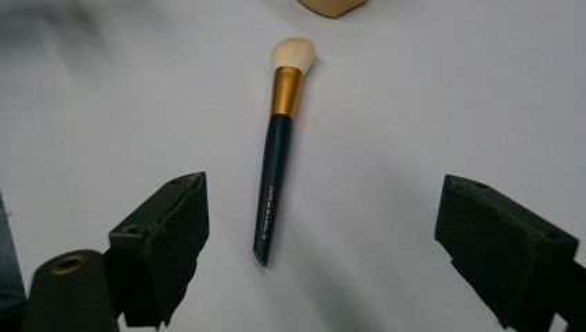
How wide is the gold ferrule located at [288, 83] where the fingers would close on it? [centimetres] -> 1.9 cm
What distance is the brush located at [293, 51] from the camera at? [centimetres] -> 23.0 cm
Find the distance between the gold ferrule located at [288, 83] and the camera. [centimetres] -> 21.8 cm
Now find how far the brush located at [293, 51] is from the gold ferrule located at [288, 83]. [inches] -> 1.2 in
